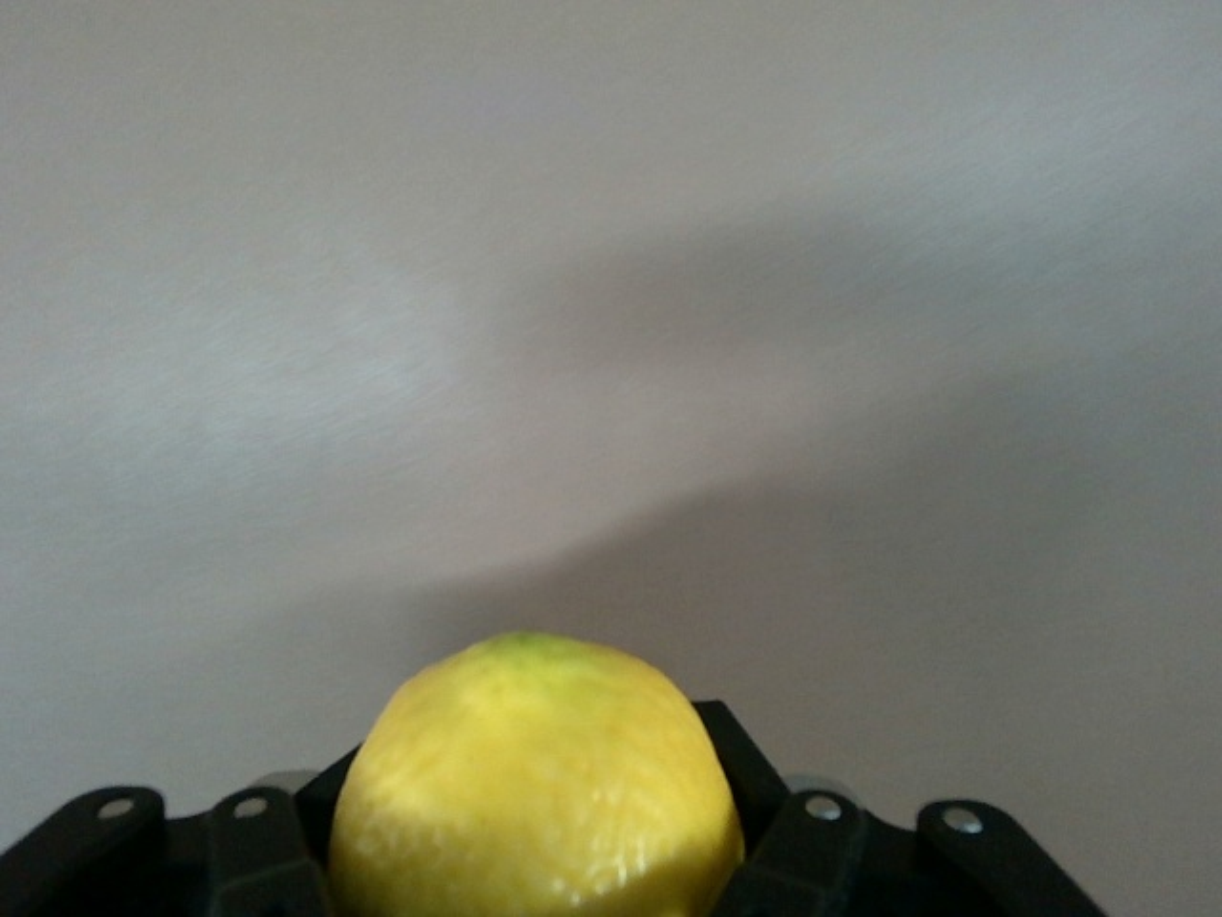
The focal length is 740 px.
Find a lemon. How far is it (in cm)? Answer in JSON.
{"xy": [541, 774], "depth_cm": 9.5}
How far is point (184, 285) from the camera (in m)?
0.184
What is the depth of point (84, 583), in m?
0.196
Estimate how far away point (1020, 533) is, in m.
0.201
